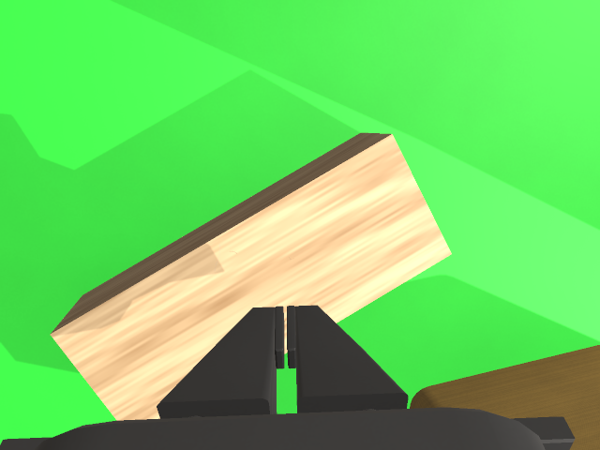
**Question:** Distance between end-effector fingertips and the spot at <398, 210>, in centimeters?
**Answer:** 5 centimeters

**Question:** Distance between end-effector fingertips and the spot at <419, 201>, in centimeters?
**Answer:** 6 centimeters

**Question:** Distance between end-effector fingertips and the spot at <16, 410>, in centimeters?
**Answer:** 13 centimeters

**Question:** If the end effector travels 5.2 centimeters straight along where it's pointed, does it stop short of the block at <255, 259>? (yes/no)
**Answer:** no

